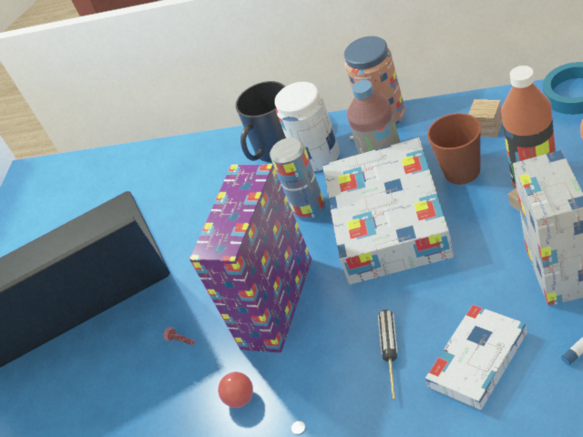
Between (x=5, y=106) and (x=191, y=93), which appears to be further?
(x=5, y=106)

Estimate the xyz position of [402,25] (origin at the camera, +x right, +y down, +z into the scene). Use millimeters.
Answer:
(202, -353, 1608)

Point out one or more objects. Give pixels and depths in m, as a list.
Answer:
- ball (235, 390): 1.152 m
- bolt (173, 335): 1.288 m

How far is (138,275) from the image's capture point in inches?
52.56

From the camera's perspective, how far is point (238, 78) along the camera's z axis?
5.711ft

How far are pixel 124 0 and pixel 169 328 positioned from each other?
1138mm

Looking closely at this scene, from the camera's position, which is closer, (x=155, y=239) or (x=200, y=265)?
(x=200, y=265)

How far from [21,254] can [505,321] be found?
2.737ft

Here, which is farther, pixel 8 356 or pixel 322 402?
pixel 8 356

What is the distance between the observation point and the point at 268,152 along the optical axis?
1.493 m

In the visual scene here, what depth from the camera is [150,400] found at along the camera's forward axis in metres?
1.235

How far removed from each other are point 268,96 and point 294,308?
16.67 inches

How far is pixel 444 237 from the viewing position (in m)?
1.224

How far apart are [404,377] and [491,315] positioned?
139 millimetres

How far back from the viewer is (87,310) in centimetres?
135.0

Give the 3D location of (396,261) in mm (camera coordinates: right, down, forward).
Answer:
(149, 61, 1250)

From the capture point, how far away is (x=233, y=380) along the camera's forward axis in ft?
3.800

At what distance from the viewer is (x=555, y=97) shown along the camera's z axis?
1.385 m
